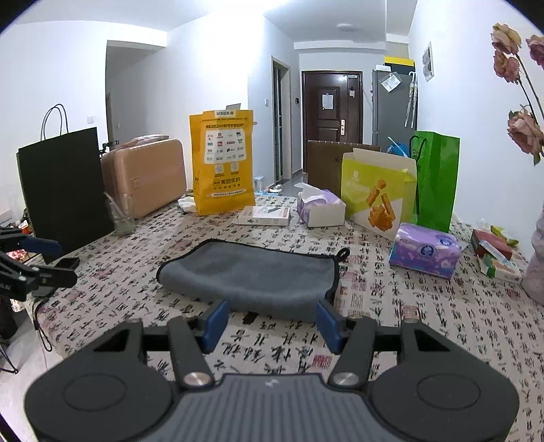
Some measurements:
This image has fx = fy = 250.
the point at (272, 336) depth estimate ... 12.6 inches
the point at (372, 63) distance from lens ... 139.8 inches
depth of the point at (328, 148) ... 50.4 inches
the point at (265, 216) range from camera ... 26.0 inches
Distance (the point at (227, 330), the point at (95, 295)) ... 11.2 inches
